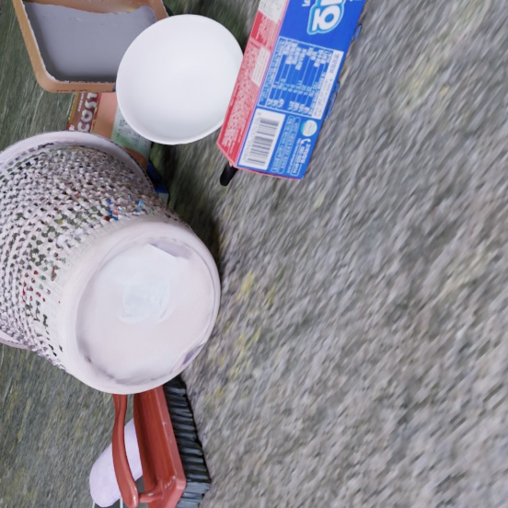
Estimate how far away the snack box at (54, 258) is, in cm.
97.3
